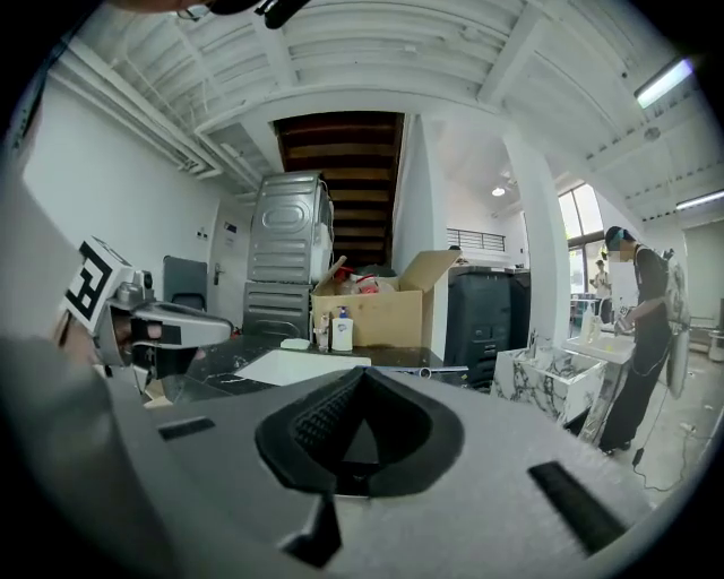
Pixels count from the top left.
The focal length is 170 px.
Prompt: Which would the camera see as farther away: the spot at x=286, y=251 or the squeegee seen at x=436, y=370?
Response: The spot at x=286, y=251 lies farther out.

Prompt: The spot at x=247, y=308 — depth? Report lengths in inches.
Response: That's 41.2 inches.

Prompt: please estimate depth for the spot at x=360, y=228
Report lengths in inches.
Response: Looks like 93.0 inches.

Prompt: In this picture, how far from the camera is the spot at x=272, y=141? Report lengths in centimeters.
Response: The spot at x=272, y=141 sits about 131.9 centimeters away.

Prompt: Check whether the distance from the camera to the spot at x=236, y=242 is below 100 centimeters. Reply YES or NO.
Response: NO.

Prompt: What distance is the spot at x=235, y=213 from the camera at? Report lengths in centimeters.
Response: Roughly 243.1 centimeters.

